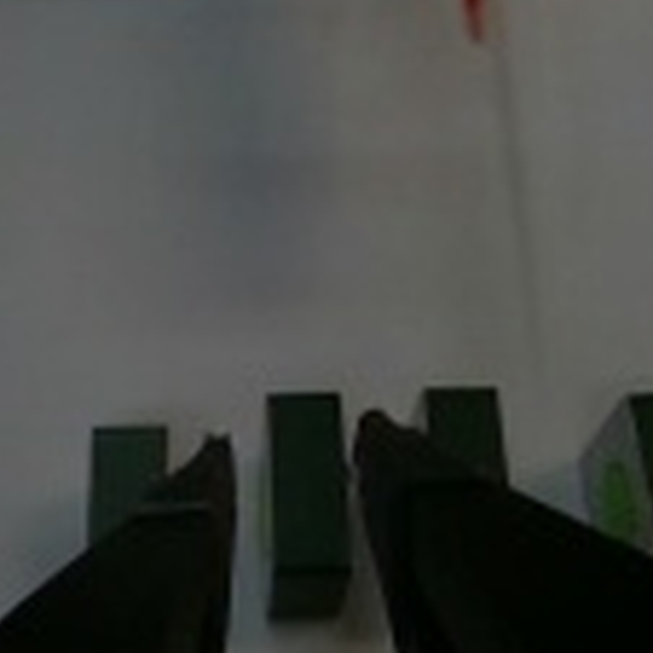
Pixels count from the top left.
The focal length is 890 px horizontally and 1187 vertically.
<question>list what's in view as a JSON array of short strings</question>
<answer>["dark gripper fingers", "dark green rectangular blocks", "green mark on the side of a block", "red object at the top edge", "pale surface"]</answer>
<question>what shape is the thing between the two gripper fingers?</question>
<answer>It's a long rectangular block.</answer>
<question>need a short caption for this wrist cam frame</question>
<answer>Gripper fingers straddling a dark green block</answer>
<question>Based on this photo, what's the distance between the spot @ x=234, y=158 and the spot at x=135, y=332?</question>
<answer>5.4 cm</answer>
<question>depth from camera for the spot at x=199, y=72</question>
<answer>29.2 cm</answer>
<question>Range to the spot @ x=234, y=158?</question>
<answer>28.2 cm</answer>
